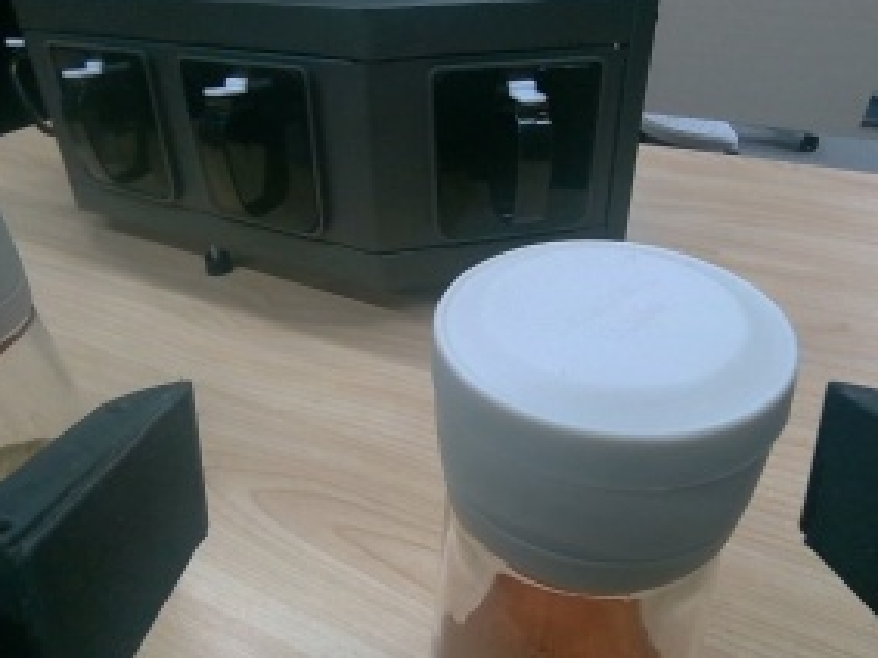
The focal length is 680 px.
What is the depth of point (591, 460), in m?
0.098
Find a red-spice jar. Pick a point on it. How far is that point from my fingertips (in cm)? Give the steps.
Where the fingertips would meet: pixel (496, 402), depth ≈ 11.2 cm
Red-spice jar: pixel (615, 352), depth ≈ 10.8 cm
Ahead = object depth − fingertip depth = 10.8 − 11.2 = -0.4 cm
Right of the fingertips ≈ 1.9 cm
Down from the fingertips ≈ -0.8 cm
Total distance = √(ahead² + right² + down²) = √((-0.4)² + 1.9² + (-0.8)²) = 2.1 cm
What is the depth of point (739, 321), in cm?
11.4
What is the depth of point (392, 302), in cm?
40.5
